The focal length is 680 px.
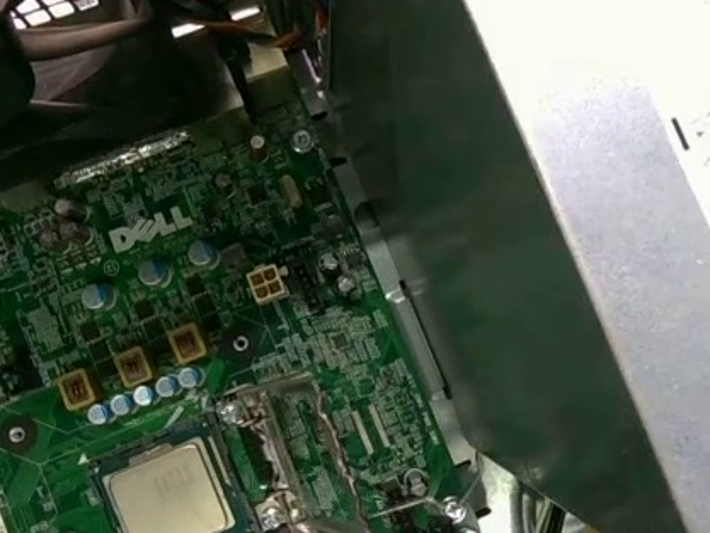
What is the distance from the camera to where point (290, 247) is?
0.227 m

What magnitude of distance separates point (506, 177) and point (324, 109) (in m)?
0.153

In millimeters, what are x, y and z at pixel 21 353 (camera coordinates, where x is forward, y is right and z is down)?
(218, -106, 28)

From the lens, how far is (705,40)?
8.9 centimetres

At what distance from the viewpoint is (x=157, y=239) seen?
22.5 cm

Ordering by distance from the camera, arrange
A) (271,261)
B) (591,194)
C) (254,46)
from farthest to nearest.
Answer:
(271,261) > (254,46) > (591,194)

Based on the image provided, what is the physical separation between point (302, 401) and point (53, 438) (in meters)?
0.079

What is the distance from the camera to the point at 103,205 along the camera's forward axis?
0.741ft

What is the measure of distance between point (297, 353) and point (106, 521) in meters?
0.080

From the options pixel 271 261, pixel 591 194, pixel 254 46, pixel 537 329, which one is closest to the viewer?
pixel 591 194

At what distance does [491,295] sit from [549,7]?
0.195ft

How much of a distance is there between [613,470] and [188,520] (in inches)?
5.85

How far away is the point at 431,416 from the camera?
222mm

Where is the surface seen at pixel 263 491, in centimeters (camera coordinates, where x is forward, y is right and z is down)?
(21.4, -2.9, 7.2)

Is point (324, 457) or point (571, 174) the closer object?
point (571, 174)

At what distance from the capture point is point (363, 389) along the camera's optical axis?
222 mm

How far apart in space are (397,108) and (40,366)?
147mm

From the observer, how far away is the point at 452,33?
98 mm

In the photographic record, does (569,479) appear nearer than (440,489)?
Yes

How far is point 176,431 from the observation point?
0.214m

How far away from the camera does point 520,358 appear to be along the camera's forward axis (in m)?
0.129

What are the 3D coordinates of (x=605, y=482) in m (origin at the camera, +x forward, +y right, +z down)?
(0.107, 0.041, 0.035)

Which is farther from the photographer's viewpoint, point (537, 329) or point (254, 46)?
point (254, 46)
